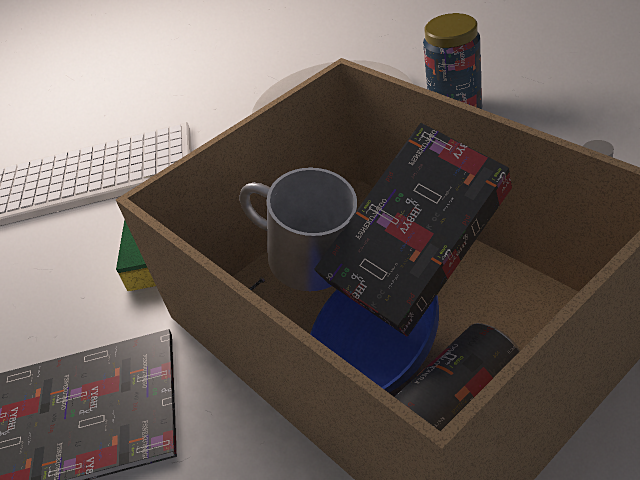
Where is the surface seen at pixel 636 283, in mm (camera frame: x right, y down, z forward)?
(243, 33, 556)

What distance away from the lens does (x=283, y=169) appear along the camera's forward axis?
80.6 cm

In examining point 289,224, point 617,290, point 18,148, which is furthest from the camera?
point 18,148

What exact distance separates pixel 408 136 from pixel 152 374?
366 mm

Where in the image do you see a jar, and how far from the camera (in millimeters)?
(454, 58), 894 millimeters

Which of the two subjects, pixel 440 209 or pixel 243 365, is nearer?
pixel 440 209

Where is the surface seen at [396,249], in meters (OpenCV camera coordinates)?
(0.065, 0.008, 0.616)

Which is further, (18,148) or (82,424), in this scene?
(18,148)

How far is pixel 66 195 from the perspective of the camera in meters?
0.977

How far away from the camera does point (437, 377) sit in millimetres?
594

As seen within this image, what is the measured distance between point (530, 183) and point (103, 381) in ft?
1.524

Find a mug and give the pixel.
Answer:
(301, 211)

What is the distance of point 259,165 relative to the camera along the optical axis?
779mm

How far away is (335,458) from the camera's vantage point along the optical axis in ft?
2.042

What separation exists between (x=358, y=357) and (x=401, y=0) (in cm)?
78.7

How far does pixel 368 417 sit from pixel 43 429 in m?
0.367

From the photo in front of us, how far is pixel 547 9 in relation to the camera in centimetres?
115.5

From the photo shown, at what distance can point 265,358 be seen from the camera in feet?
1.996

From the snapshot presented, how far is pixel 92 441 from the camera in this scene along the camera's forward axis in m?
0.680
